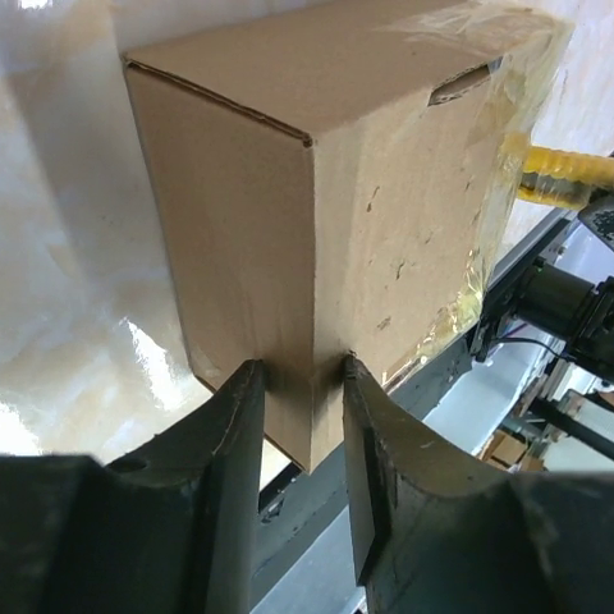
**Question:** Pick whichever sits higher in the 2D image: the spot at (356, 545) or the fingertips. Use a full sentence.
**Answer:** The fingertips are higher in the 2D image.

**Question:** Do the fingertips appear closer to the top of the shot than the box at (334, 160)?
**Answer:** No.

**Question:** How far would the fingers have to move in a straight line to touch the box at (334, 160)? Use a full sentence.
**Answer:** Measured at the fingertips, my distance to the box at (334, 160) is 0.075m.

